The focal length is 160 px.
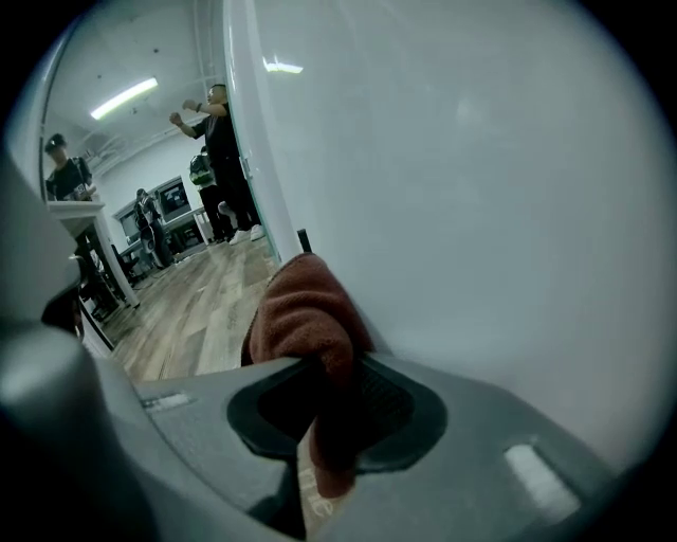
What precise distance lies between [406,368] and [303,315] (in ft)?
0.219

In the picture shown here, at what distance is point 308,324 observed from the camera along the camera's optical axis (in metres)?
0.092

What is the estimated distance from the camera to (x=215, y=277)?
27.06 inches

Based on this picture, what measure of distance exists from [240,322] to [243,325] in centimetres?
2.1

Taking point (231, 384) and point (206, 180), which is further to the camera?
point (206, 180)

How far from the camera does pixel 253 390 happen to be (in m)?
0.054

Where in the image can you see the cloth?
[305, 313]

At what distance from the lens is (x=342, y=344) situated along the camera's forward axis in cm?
9.1

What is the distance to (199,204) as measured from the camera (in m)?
2.735

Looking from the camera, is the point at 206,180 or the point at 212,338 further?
the point at 206,180

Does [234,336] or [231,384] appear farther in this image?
[234,336]

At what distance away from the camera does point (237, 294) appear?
0.460m

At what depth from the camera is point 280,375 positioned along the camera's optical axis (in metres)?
0.067

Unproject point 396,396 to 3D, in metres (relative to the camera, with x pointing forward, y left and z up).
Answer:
(0.062, -0.028, -0.060)

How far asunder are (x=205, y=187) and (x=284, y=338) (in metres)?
3.013

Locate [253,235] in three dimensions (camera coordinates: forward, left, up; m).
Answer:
(1.389, 0.806, 0.342)

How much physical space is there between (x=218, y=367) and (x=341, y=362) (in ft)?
0.930

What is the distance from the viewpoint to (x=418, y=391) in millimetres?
57
